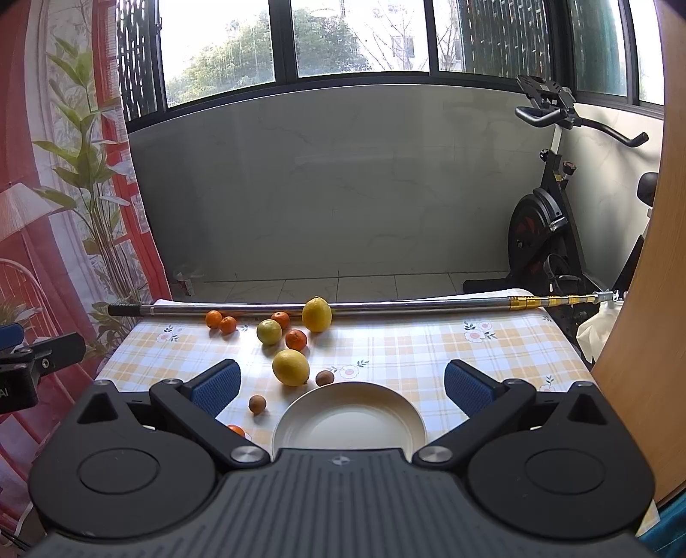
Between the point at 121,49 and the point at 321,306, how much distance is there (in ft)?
7.117

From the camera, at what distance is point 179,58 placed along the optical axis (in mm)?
1298

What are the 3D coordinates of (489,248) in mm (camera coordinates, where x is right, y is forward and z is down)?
(804, 1590, -188)

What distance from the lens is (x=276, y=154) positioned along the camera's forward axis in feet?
4.699

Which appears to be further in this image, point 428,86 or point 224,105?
point 224,105

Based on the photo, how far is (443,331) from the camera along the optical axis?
0.574 meters

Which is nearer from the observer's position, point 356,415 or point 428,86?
point 356,415

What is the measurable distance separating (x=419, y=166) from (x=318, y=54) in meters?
0.769

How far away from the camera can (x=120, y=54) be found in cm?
127.8

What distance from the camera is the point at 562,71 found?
1.116 meters

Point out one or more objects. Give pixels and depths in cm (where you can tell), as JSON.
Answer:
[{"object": "white plate", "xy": [350, 421], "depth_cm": 42.0}, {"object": "long metal pole", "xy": [343, 306], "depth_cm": 63.3}, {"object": "exercise bike", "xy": [553, 241], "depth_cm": 102.6}, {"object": "wooden panel", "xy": [643, 301]}, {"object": "checked tablecloth", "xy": [429, 344], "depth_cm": 54.7}, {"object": "red printed curtain", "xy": [64, 193]}]

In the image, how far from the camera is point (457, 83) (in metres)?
1.260

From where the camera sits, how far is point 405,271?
5.603 feet

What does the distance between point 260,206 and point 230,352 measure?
115.1cm

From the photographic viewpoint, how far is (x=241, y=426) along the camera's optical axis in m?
0.424

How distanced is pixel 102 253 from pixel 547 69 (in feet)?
7.369

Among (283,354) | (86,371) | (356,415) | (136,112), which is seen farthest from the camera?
(136,112)

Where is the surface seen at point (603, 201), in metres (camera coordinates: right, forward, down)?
(1.114, 0.981, -0.344)
